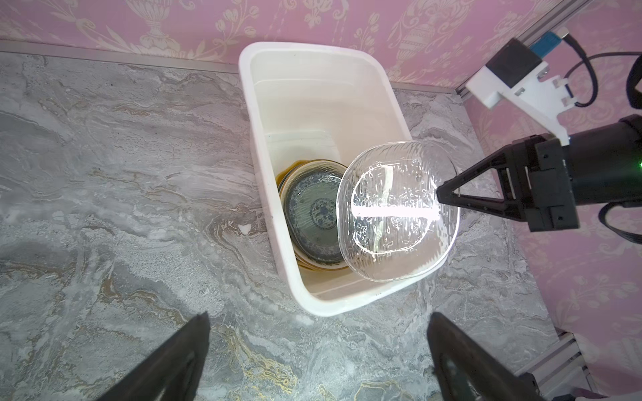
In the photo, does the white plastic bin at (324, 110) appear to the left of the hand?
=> no
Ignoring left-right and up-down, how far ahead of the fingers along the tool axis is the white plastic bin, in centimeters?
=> 41.6
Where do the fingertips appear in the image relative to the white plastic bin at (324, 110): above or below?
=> below
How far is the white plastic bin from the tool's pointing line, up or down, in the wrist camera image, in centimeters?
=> up by 2.9
